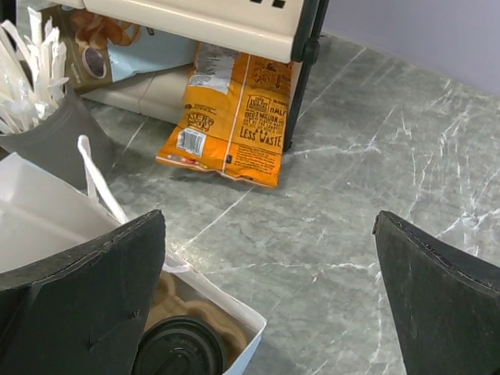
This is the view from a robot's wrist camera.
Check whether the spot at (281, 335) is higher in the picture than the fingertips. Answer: No.
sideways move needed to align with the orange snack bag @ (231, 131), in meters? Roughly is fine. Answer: Left by 0.07 meters.
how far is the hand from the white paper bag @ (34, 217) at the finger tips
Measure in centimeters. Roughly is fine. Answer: 24 centimeters.
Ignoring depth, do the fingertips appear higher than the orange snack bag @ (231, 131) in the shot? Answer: No.
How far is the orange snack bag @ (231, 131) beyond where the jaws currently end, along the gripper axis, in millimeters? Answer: 291 millimeters.
